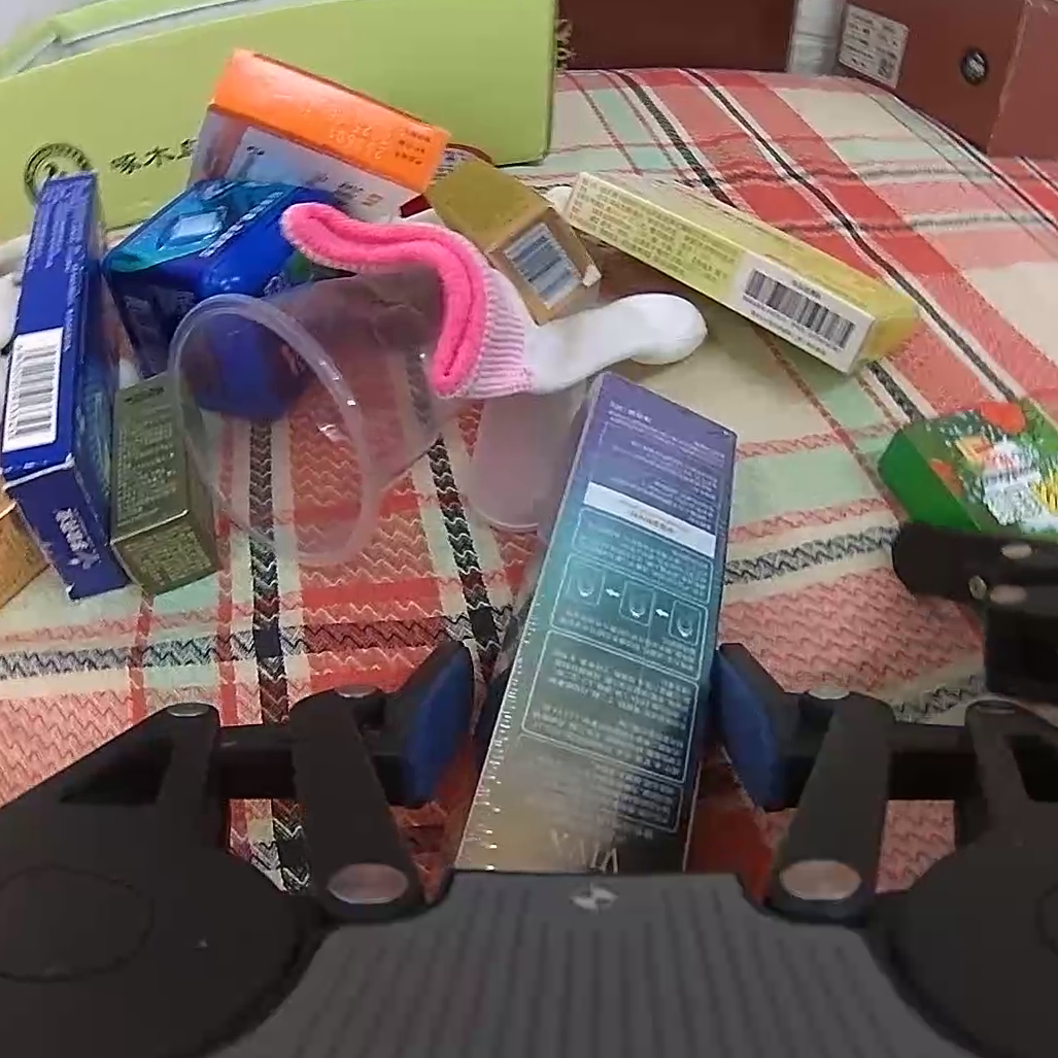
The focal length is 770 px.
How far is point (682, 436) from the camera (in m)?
0.178
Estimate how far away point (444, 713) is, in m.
0.115
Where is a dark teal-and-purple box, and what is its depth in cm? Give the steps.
Position in the image: (635, 601)
Edges: (524, 619), (711, 668)
Apparent span = sqrt((711 - 524)^2 + (668 - 619)^2) = 193 px
True span: about 3.6 cm
Distance = focal length * true span / apparent span = 770 * 3.6 / 193 = 14.4 cm
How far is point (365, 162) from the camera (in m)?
0.185
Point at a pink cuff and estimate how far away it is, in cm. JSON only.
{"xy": [480, 322], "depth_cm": 15.5}
